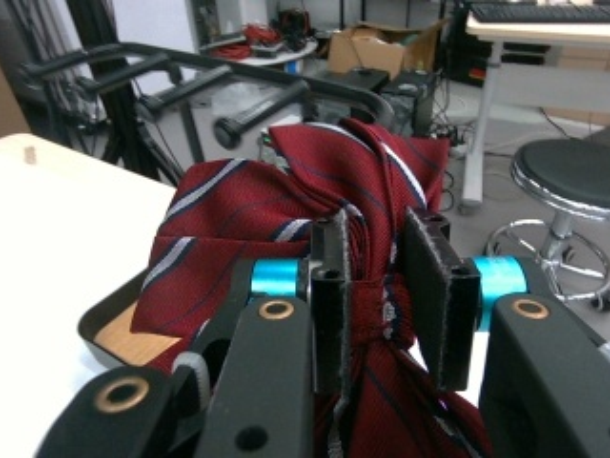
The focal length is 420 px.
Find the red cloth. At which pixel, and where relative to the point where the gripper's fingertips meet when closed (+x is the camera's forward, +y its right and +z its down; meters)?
(235, 224), offset (0.008, -0.036, -0.008)

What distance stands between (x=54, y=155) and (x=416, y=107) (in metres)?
1.31

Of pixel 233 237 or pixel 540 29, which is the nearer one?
pixel 233 237

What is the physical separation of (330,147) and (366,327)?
0.05 metres

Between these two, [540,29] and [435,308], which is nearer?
[435,308]

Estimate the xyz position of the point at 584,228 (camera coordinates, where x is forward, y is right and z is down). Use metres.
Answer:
(1.417, 1.004, -0.003)

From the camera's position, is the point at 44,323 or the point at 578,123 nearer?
the point at 44,323

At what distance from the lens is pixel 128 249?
39.9cm

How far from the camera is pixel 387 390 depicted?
92 millimetres

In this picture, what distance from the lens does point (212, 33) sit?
292.1cm

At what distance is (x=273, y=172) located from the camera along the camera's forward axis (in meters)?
0.12

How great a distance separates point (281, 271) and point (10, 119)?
6.958 feet

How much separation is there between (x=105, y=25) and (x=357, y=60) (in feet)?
5.33

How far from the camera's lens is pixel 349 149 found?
117 mm

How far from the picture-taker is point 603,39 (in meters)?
0.98

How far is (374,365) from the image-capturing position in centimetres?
9.4

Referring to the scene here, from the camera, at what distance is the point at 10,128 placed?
1781 mm

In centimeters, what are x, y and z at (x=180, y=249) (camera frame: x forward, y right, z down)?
(12.3, -3.6, 0.6)
